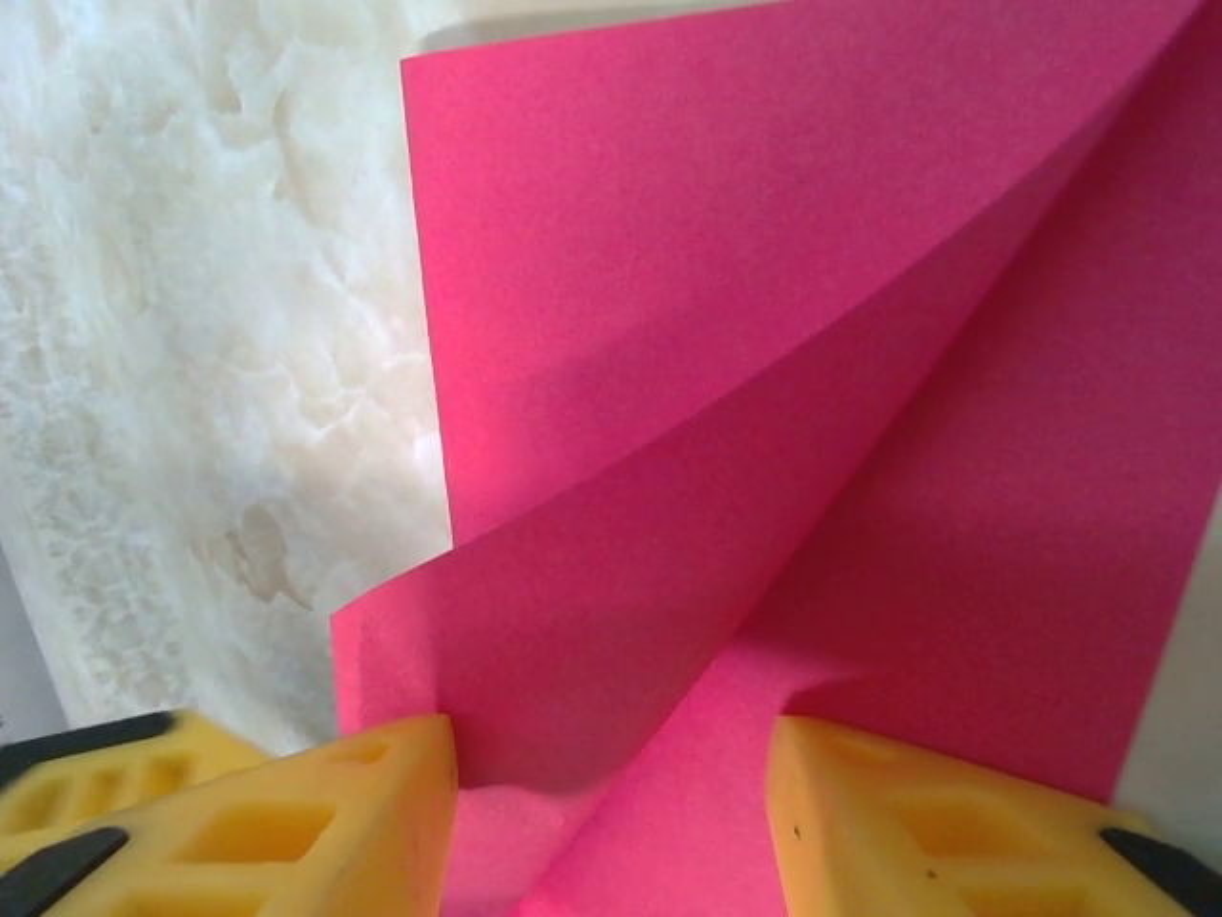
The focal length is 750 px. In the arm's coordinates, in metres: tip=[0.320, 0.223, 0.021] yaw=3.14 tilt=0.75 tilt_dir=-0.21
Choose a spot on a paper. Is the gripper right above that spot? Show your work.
Paper: pixel (842, 281)
Spot straight below the gripper: (634, 737)
Error right in the image ~ 0.020 m
Error up in the image ~ 0.057 m
Image right, in the arm's axes = (cos(yaw), sin(yaw)) = (cos(3.14), sin(3.14)) = (-1.000, 0.002)
Image up, in the arm's axes = (-sin(yaw), cos(yaw)) = (-0.002, -1.000)
Move = error right * image right + error up * image up = 0.020 * (-1.000, 0.002) + 0.057 * (-0.002, -1.000) = (-0.020, -0.057) m
Target = tip + move = (0.320, 0.223) + (-0.020, -0.057) = (0.300, 0.166) m
Distance to move = sqrt((-0.020)**2 + (-0.057)**2) = 0.060 m
Lined up (within 0.02 m)? 0.060 >= 0.02, so no
